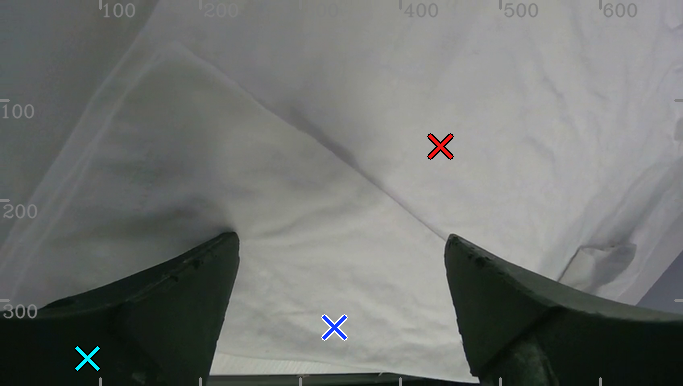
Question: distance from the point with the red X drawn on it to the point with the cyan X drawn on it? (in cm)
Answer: 17.1

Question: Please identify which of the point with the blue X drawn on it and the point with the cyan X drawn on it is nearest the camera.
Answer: point with the cyan X drawn on it

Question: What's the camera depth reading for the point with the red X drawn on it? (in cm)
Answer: 19.0

